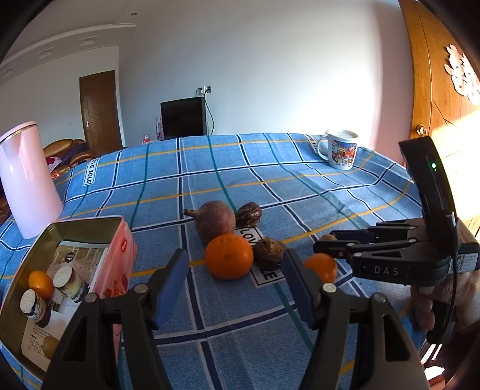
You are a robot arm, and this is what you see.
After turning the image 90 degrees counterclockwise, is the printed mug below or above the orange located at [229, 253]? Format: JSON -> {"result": "above"}
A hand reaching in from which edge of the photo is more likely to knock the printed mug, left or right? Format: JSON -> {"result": "right"}
